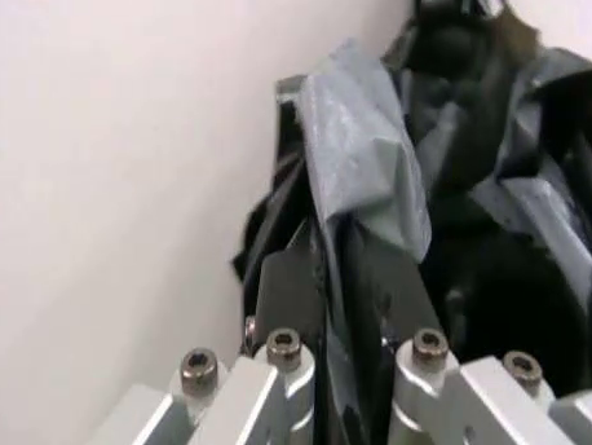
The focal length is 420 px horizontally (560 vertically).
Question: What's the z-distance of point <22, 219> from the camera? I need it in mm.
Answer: 220

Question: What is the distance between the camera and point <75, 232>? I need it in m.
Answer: 0.230

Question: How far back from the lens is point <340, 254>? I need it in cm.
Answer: 12.2

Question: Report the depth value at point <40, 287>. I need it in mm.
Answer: 228

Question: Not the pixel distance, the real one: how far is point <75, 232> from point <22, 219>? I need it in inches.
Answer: 1.0

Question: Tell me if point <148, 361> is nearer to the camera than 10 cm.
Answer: no

